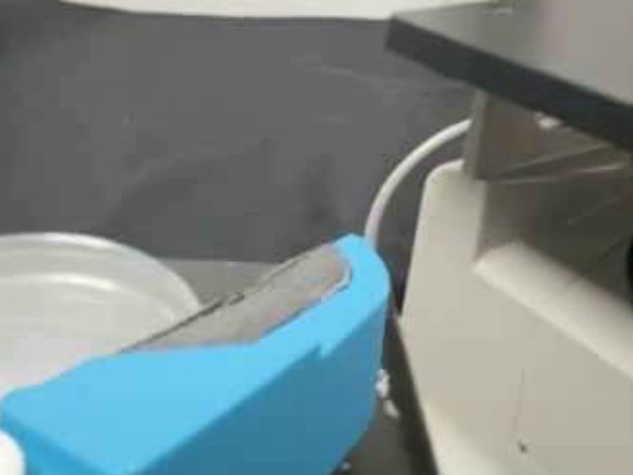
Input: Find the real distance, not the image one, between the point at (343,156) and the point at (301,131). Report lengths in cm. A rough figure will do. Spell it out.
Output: six centimetres
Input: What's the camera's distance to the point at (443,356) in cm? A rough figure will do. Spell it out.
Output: thirty-three centimetres
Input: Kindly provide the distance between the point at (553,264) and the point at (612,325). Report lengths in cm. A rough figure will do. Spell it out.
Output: three centimetres
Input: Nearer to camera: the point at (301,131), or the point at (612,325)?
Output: the point at (612,325)
